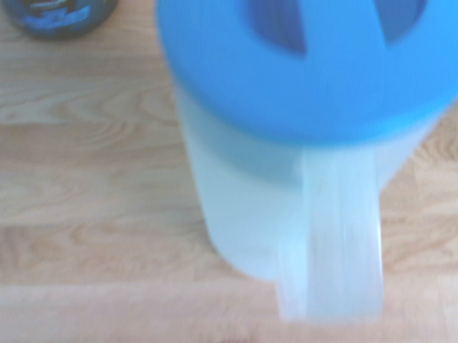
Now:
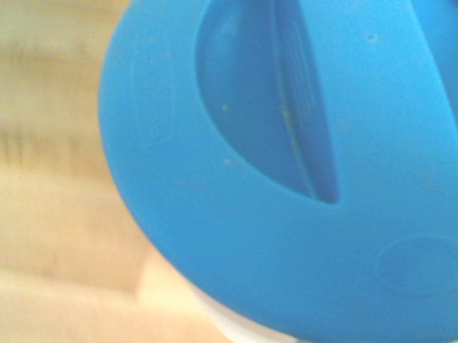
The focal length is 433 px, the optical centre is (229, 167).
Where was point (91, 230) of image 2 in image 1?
[115, 328]
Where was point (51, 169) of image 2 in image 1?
[55, 264]
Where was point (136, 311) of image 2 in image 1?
out of view
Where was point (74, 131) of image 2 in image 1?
[74, 214]
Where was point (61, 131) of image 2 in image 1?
[58, 216]
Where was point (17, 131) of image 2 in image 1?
[8, 226]
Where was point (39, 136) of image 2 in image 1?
[34, 228]
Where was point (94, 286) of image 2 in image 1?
out of view
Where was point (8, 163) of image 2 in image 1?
[5, 266]
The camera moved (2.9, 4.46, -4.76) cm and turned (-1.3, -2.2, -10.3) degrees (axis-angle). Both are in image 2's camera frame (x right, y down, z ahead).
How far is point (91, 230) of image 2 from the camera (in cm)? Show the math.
In image 1: (115, 328)
Lens distortion: small
With the camera's turn undone = (115, 328) rotated by (1.3, 2.2, 10.3) degrees = (108, 294)
Parallax in y = 294 - 230 = 64 px
Pixels from centre = 294 - 167 = 127 px
Depth = (focal length × move down - pixels from centre × move ahead) / parallax = (433 × 4.46 - 127 × (-4.76)) / 64 = (1931.18 - (-604.52)) / 64 = 2535.7 / 64 = 39.6 cm
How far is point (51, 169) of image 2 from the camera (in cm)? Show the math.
In image 1: (55, 264)
Lens distortion: small
With the camera's turn undone = (55, 264) rotated by (1.3, 2.2, 10.3) degrees = (61, 222)
Parallax in y = 222 - 169 = 53 px
Pixels from centre = 222 - 167 = 55 px
Depth = (focal length × move down - pixels from centre × move ahead) / parallax = (433 × 4.46 - 55 × (-4.76)) / 53 = (1931.18 - (-261.8)) / 53 = 2192.98 / 53 = 41.4 cm
